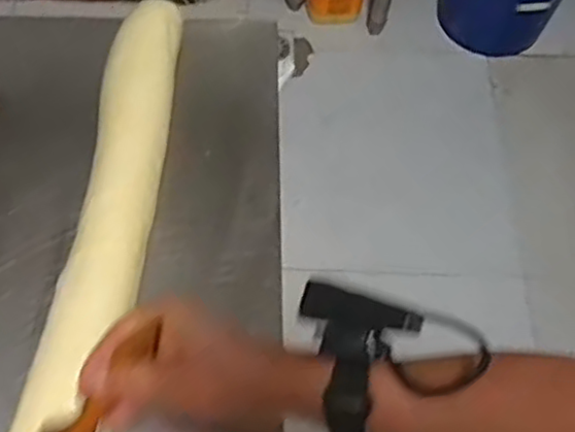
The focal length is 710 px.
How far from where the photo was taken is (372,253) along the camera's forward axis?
70.94 inches

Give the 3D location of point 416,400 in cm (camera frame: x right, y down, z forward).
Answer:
(7.2, 10.4, 40.7)

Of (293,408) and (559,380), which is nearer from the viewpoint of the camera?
(559,380)

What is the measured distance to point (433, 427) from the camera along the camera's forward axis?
0.41 m

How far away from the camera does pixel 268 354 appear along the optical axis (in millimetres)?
442

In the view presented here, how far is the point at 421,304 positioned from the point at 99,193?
1.15 metres

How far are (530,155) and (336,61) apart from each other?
51.6 cm

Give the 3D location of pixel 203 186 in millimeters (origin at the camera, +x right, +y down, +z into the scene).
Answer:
(-82, -29, 686)

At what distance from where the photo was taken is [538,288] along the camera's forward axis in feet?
5.38

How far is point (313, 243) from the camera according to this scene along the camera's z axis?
181.2cm

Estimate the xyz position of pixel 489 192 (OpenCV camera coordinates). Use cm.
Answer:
(47.1, -5.6, 170.4)

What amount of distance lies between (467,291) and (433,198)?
24.6cm

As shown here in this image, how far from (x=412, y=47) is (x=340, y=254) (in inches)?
21.30

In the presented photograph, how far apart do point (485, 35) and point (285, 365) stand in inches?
58.90

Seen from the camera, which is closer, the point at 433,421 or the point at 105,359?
the point at 433,421

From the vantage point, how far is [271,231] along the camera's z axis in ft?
2.17

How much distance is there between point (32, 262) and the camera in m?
0.62

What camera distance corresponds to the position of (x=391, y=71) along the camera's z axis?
179.9cm

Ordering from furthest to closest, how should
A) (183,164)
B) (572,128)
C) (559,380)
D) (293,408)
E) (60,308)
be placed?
(572,128), (183,164), (60,308), (293,408), (559,380)

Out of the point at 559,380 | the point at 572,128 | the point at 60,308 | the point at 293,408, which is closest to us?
the point at 559,380

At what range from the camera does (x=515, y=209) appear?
5.480ft

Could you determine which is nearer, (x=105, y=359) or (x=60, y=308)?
(x=105, y=359)

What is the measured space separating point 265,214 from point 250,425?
26.6 centimetres
